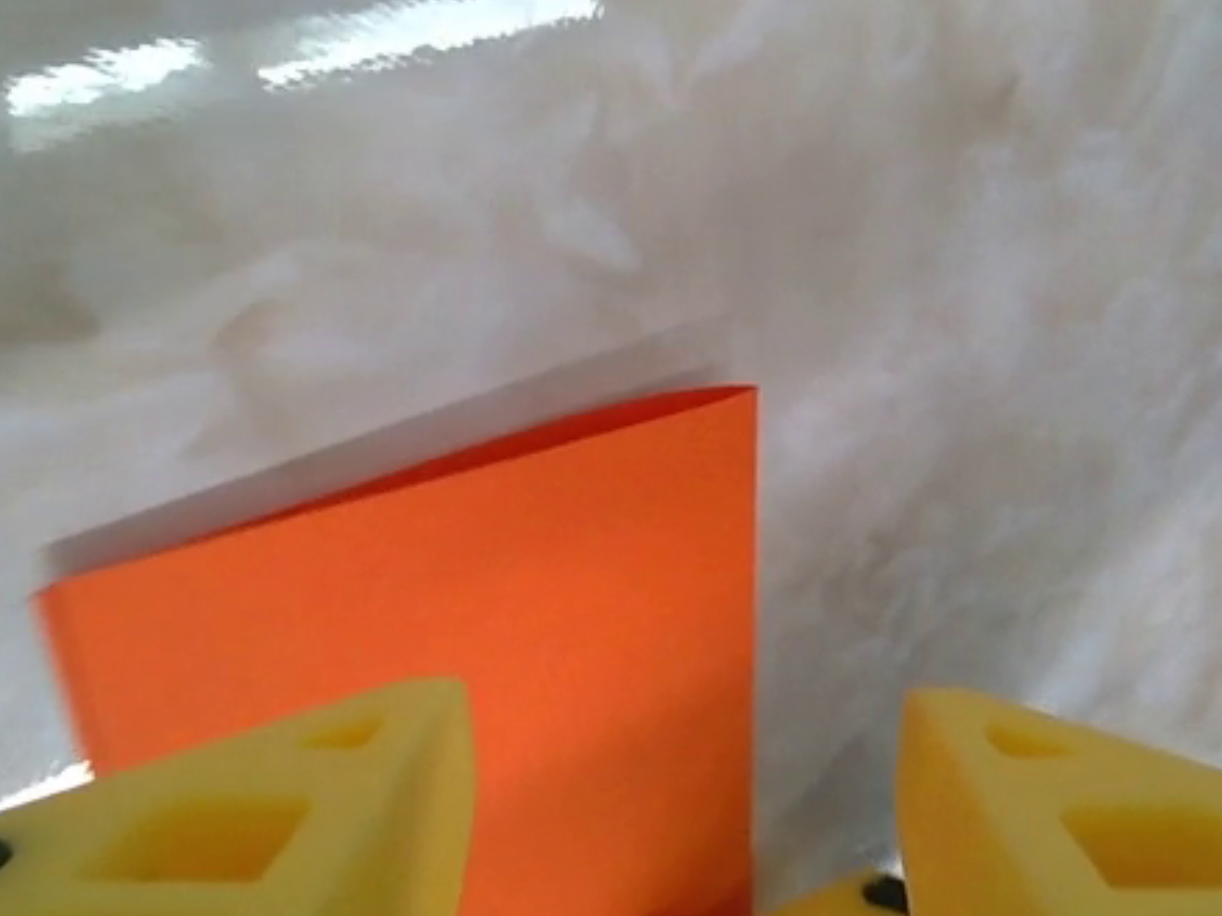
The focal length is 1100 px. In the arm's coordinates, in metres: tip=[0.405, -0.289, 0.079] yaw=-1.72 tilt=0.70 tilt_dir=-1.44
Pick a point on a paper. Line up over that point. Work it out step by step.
Paper: pixel (502, 605)
Where the gripper would land: (392, 509)
Error right in the picture ≈ 0.015 m
Error up in the picture ≈ -0.018 m
Picture right, in the arm's axes = (cos(yaw), sin(yaw)) = (cos(-1.72), sin(-1.72)) = (-0.149, -0.989)
Picture up, in the arm's axes = (-sin(yaw), cos(yaw)) = (0.989, -0.149)
Move = error right × picture right + error up × picture up = 0.015 × (-0.149, -0.989) + (-0.018) × (0.989, -0.149) = (-0.020, -0.012) m
Target = tip + move = (0.405, -0.289) + (-0.020, -0.012) = (0.385, -0.301) m
Distance to move = √((-0.020)² + (-0.012)²) = 0.023 m
Lined up to begin with (within 0.02 m)? 0.023 ≥ 0.02, so no
